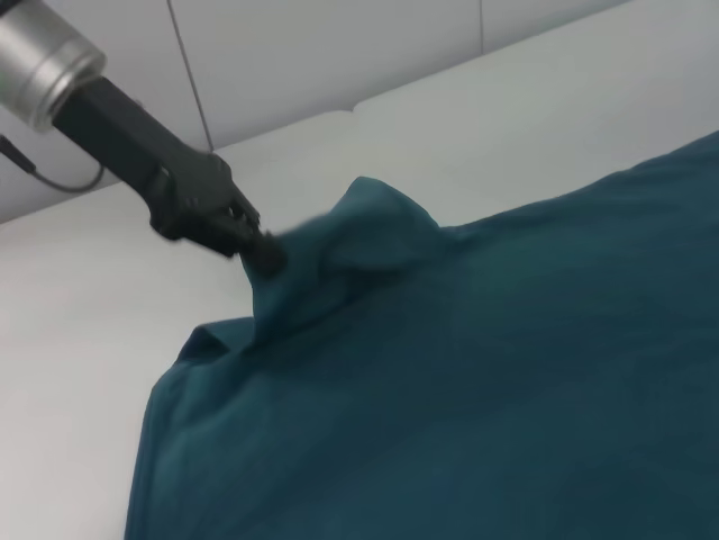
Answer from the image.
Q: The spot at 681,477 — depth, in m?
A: Close to 0.342m.
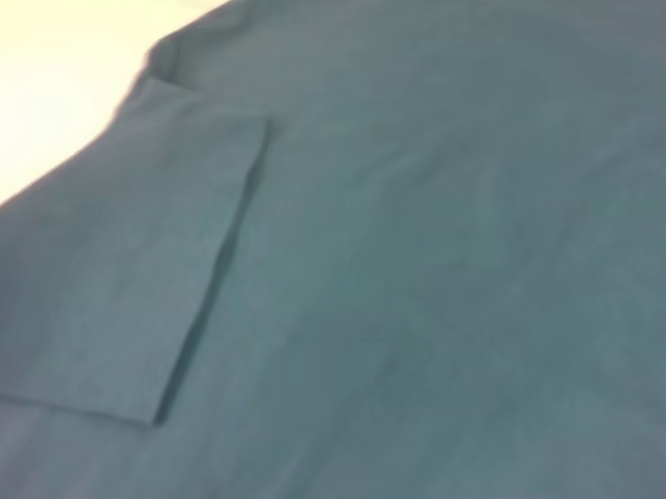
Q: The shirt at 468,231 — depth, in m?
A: Close to 0.348m.
